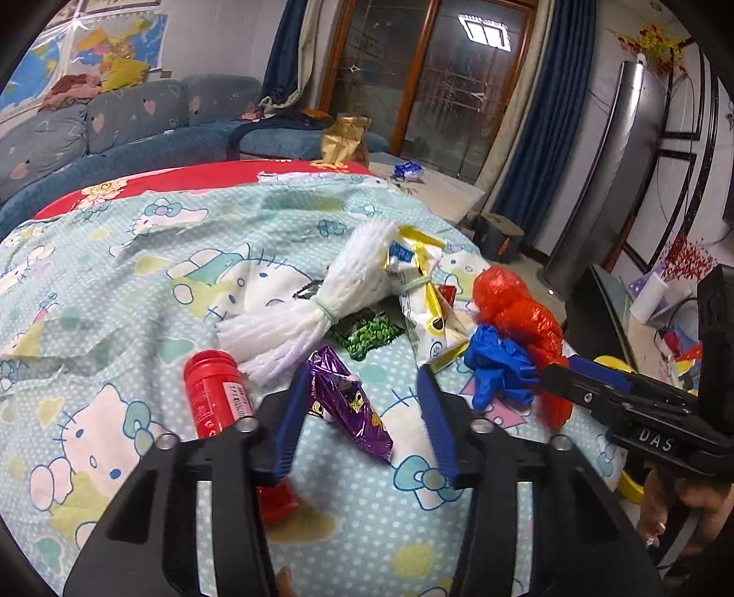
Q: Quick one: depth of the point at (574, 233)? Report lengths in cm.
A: 139
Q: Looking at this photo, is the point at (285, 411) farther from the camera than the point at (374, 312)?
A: Nope.
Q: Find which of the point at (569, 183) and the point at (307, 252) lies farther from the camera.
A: point at (569, 183)
